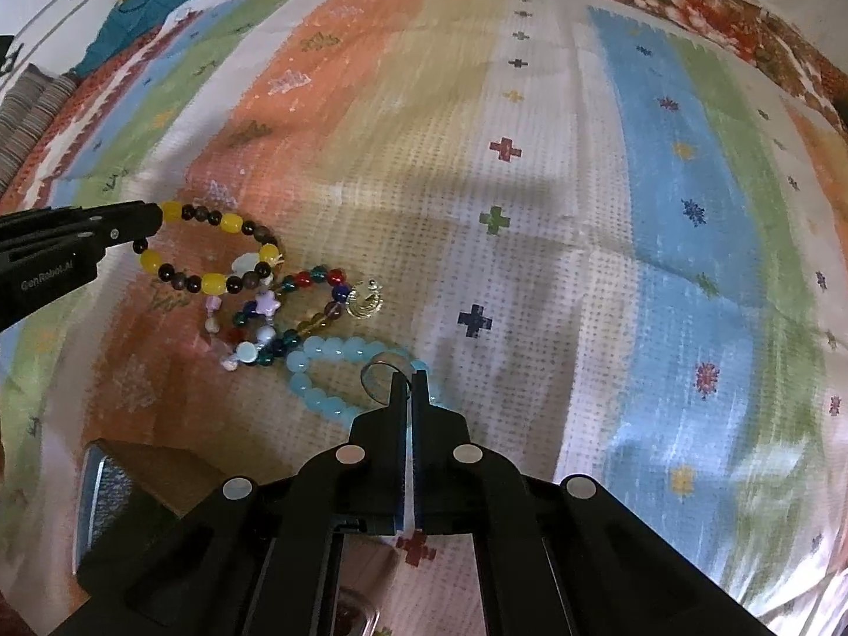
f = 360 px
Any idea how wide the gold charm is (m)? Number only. 0.019
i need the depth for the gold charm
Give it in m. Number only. 0.184
